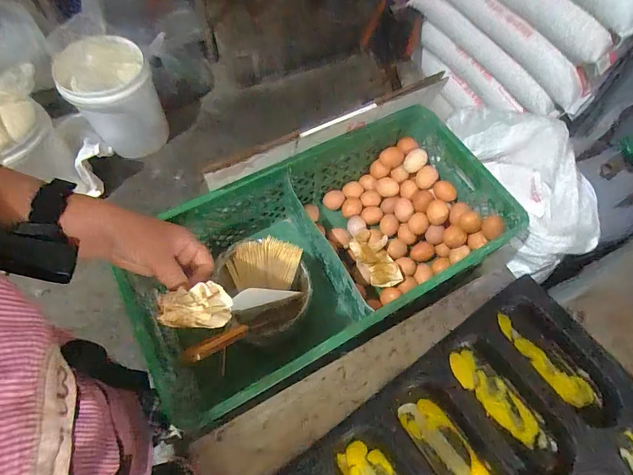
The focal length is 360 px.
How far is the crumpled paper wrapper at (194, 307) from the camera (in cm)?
36.3
